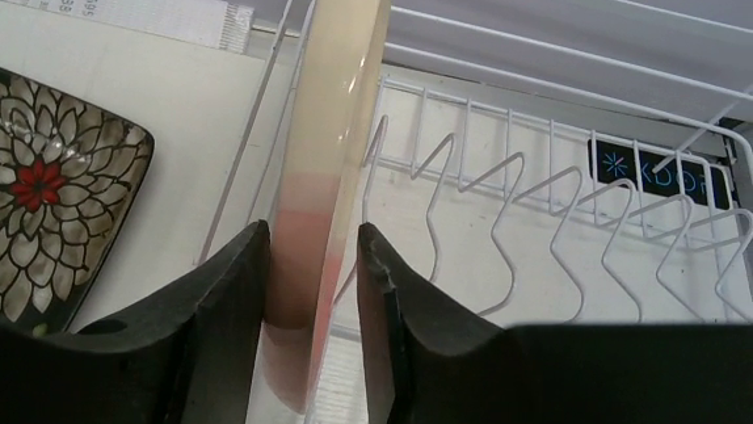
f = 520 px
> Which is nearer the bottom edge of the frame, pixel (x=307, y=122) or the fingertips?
The fingertips
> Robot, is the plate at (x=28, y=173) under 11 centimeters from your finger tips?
No
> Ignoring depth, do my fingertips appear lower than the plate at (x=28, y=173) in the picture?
Yes
